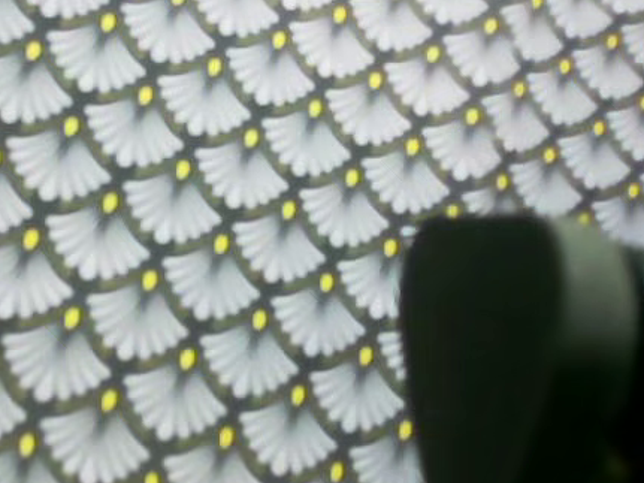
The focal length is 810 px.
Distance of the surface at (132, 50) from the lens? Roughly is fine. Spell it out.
twenty-seven centimetres

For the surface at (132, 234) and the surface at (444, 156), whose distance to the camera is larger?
the surface at (444, 156)

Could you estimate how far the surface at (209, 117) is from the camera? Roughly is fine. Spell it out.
twenty-seven centimetres

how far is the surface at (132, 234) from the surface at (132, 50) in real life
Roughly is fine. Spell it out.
six centimetres

